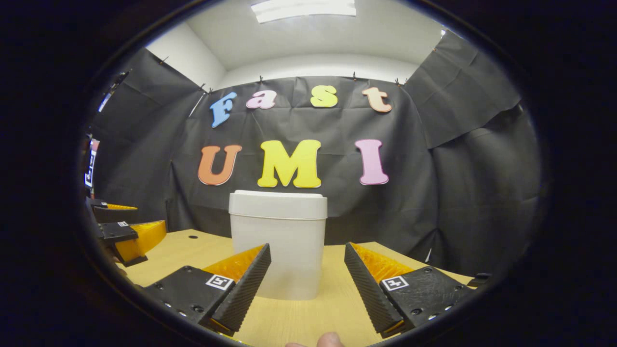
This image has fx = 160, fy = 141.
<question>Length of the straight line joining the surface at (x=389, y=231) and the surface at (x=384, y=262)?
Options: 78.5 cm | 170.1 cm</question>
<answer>78.5 cm</answer>
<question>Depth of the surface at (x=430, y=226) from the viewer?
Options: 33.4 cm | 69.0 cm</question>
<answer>69.0 cm</answer>
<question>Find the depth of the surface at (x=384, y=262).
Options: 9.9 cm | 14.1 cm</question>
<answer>9.9 cm</answer>
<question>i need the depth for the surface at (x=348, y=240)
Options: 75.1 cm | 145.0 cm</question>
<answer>75.1 cm</answer>
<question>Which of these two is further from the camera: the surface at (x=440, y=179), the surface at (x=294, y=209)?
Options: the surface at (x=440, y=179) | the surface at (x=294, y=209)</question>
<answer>the surface at (x=440, y=179)</answer>
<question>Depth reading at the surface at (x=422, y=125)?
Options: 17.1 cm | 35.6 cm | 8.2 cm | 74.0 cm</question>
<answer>74.0 cm</answer>
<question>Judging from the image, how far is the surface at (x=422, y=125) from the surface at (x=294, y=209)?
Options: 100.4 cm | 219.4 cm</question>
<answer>100.4 cm</answer>
